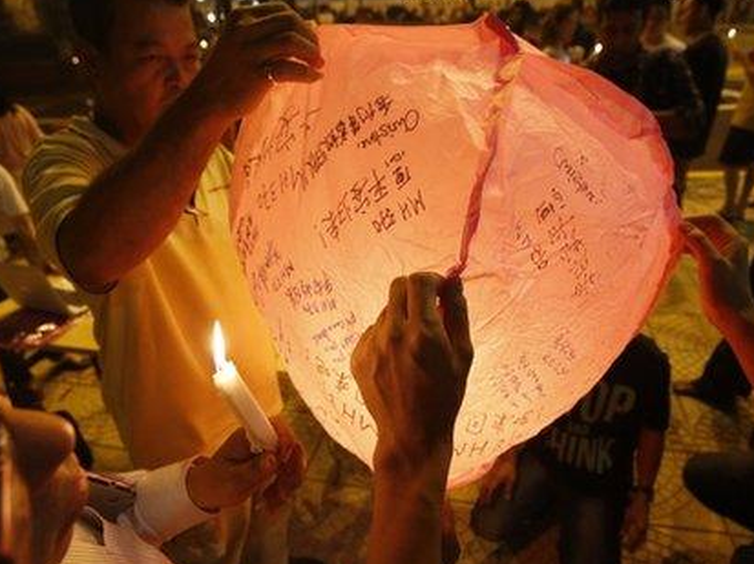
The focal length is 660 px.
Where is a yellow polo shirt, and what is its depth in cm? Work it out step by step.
Position in the image: (163, 307)
Endpoints: (79, 117), (218, 442)
Size in the image = sqrt((218 - 79)^2 + (442 - 117)^2) = 353 px
Actual size: about 43.9 cm
Distance = focal length * actual size / size in the image = 660 * 43.9 / 353 = 82.1 cm
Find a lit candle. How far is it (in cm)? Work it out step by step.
Position in the image: (241, 398)
Endpoints: (212, 329), (267, 449)
Size in the image = sqrt((267 - 212)^2 + (449 - 329)^2) = 132 px
Actual size: about 11.4 cm
Distance = focal length * actual size / size in the image = 660 * 11.4 / 132 = 57.0 cm
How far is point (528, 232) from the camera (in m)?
0.511
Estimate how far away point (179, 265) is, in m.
0.798
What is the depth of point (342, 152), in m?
0.546
